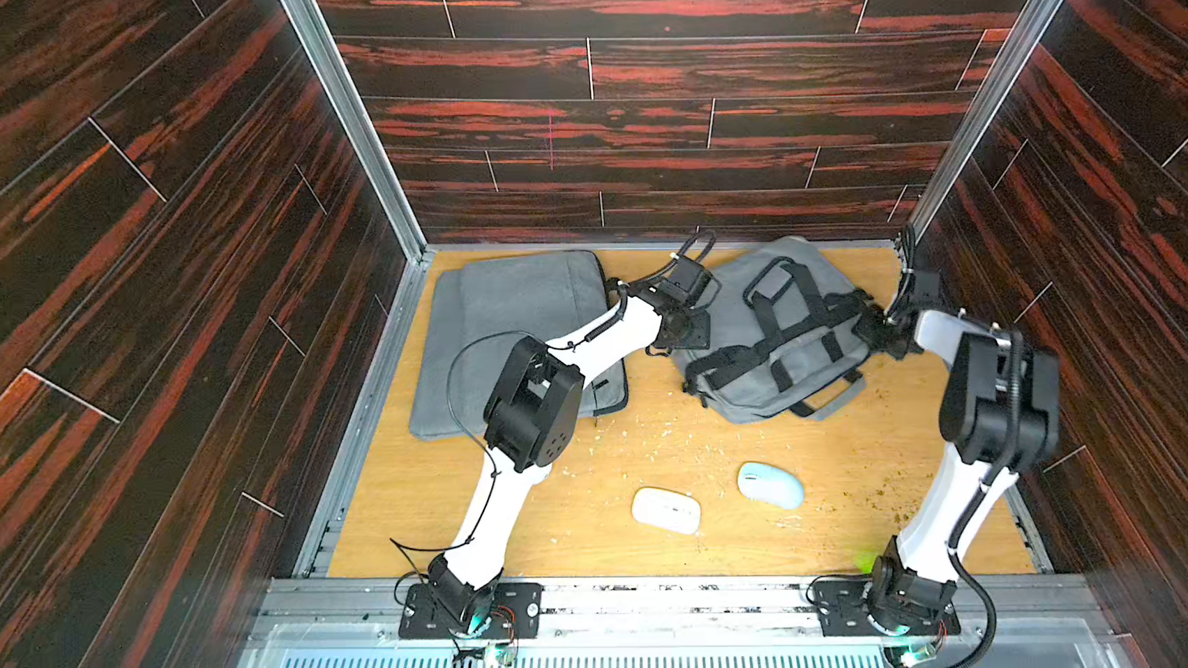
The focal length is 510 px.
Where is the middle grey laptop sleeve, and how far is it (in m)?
(528, 292), 1.043 m
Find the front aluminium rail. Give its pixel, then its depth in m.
(593, 624), 0.745 m
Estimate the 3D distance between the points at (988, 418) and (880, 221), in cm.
77.0
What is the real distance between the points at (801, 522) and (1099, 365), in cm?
48.9
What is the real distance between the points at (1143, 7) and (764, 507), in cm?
87.6
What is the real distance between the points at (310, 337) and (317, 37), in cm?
50.1
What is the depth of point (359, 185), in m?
1.027
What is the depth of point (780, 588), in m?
0.782
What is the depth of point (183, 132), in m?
0.627
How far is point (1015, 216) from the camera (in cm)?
89.8
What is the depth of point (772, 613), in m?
0.762
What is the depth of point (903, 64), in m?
0.913
